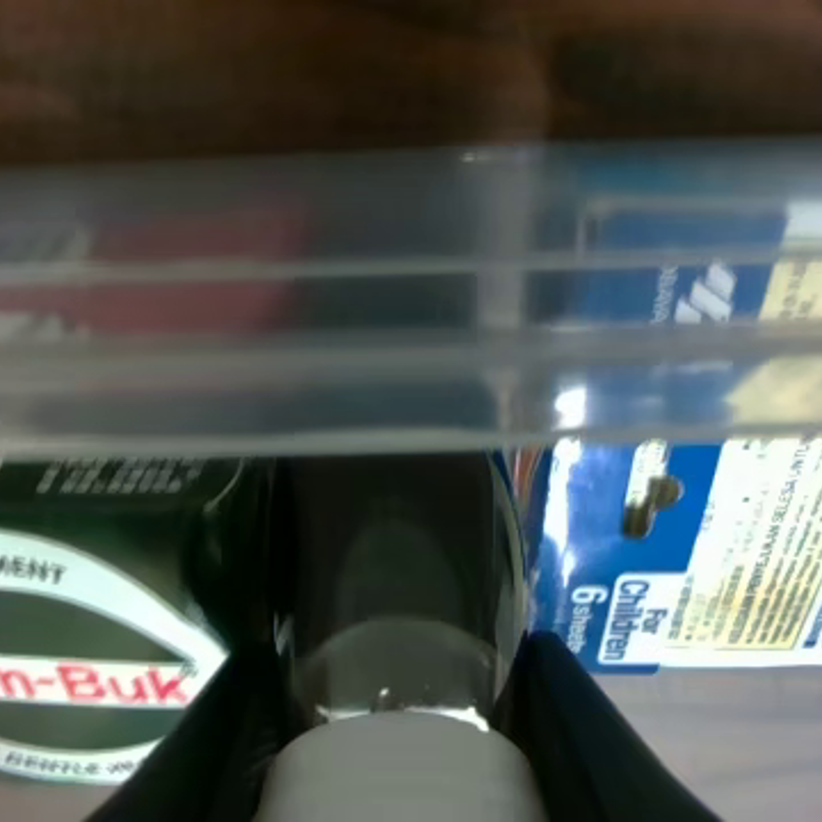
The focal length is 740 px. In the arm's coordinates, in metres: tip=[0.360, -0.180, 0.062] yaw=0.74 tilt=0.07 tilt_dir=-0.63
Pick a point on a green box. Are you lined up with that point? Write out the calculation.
Green box: pixel (35, 590)
Where the gripper would land: (366, 397)
Offset right in the image ≈ -0.040 m
Offset up in the image ≈ 0.013 m, after correcting for the viewing angle (in raw pixels, the point is below the landing spot)
Image right, in the arm's axes = (cos(yaw), sin(yaw)) = (cos(0.74), sin(0.74)) = (0.738, 0.674)
Image up, in the arm's axes = (-sin(yaw), cos(yaw)) = (-0.674, 0.738)
Move = offset right * image right + offset up * image up = -0.040 * (0.738, 0.674) + 0.013 * (-0.674, 0.738) = (-0.038, -0.017) m
Goal = tip + move = (0.360, -0.180) + (-0.038, -0.017) = (0.322, -0.197) m
Distance to move = sqrt((-0.038)^2 + (-0.017)^2) = 0.042 m
Lined up (within 0.02 m)? 0.042 >= 0.02, so no
